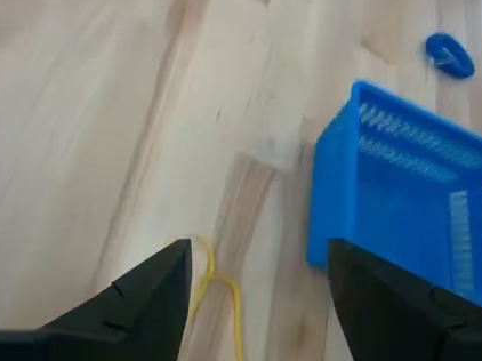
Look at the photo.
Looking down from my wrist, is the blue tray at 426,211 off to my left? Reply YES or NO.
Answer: NO
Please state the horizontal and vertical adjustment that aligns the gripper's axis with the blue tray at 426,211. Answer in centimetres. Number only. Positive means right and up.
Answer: 13.9, -5.7
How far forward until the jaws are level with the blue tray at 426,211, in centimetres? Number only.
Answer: 15.9
